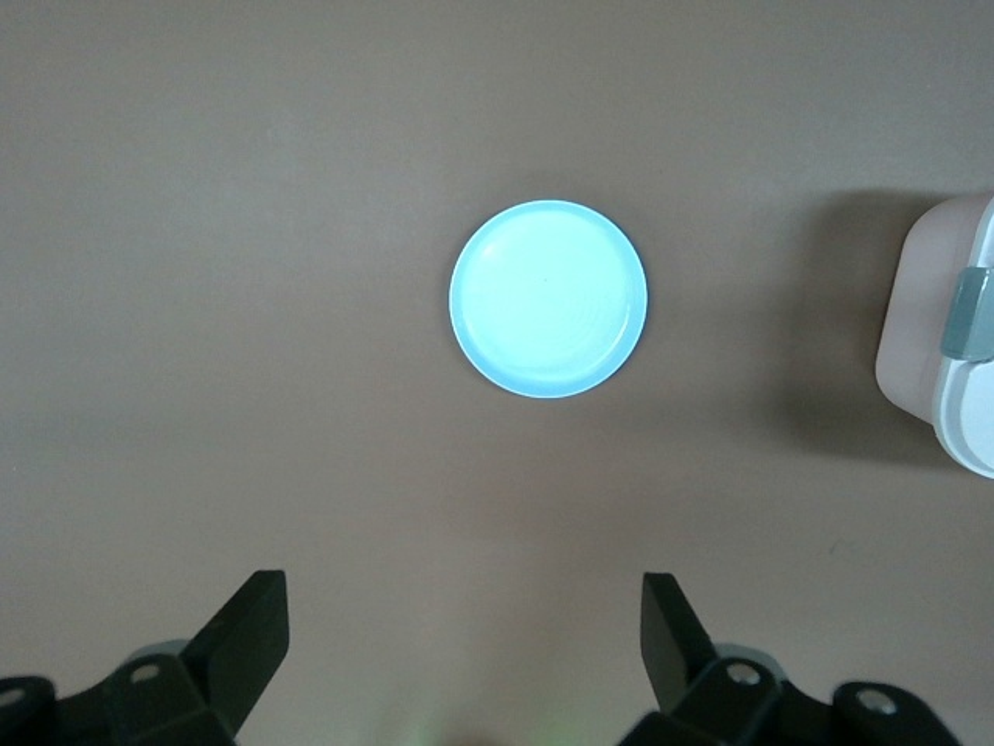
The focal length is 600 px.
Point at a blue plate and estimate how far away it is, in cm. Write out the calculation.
Location: (547, 299)
Edges: (449, 299), (648, 299)
Size in the image = 648 - 449 = 199 px
Physical size ≈ 18.8 cm
Depth = focal length · physical size / size in the image = 600 · 18.8 / 199 = 56.7 cm
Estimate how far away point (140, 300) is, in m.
0.61
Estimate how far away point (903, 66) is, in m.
0.53
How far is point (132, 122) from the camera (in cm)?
57.0
